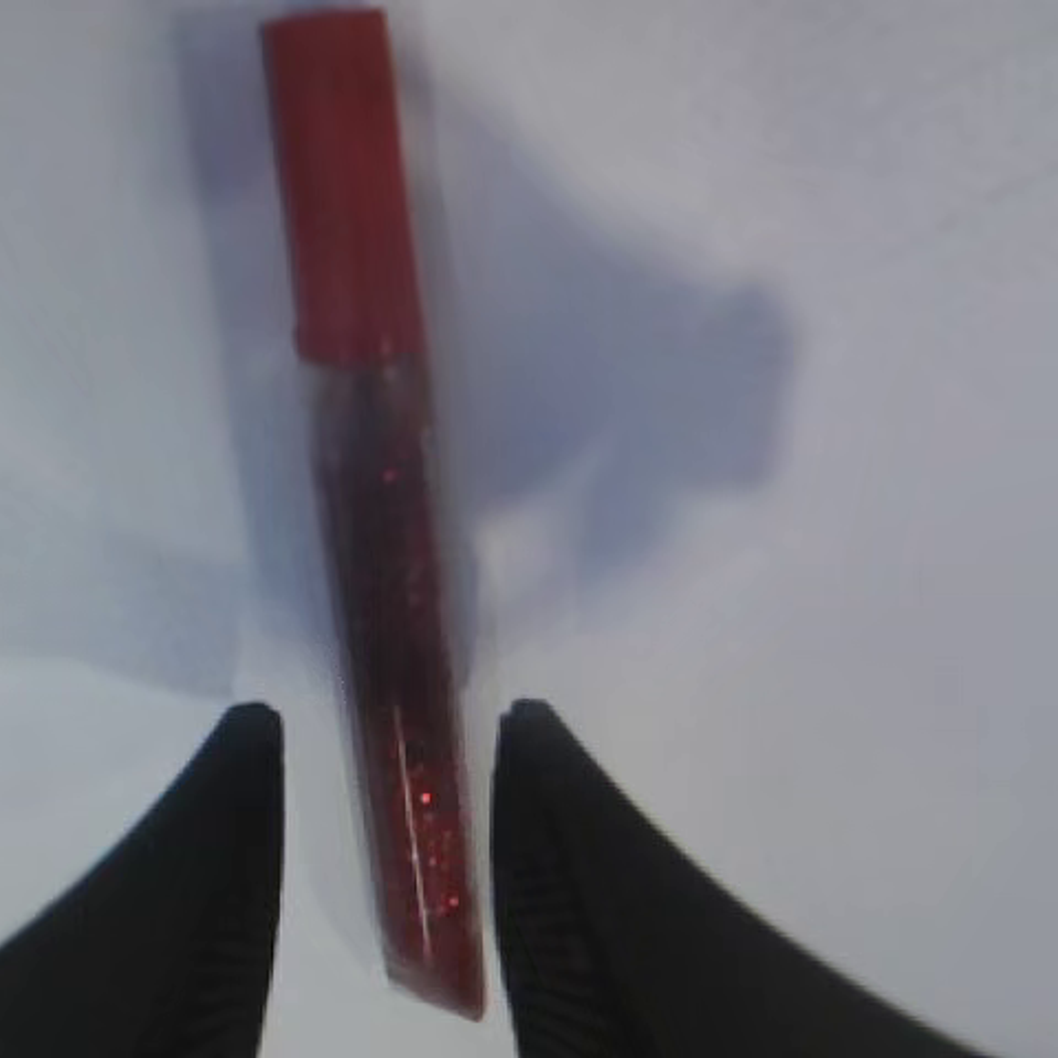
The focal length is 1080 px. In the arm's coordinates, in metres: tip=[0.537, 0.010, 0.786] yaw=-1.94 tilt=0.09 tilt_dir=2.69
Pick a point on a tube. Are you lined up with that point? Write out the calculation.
Tube: at (364, 505)
Where the gripper would land: (391, 698)
Error right in the image ~ -0.003 m
Error up in the image ~ 0.025 m
Image right, in the arm's axes = (cos(yaw), sin(yaw)) = (cos(-1.94), sin(-1.94)) = (-0.361, -0.933)
Image up, in the arm's axes = (-sin(yaw), cos(yaw)) = (0.933, -0.361)
Move = error right * image right + error up * image up = -0.003 * (-0.361, -0.933) + 0.025 * (0.933, -0.361) = (0.024, -0.006) m
Target = tip + move = (0.537, 0.010) + (0.024, -0.006) = (0.561, 0.004) m
Length of the move = sqrt(0.024**2 + (-0.006)**2) = 0.025 m
Lined up (within 0.02 m)? 0.025 >= 0.02, so no
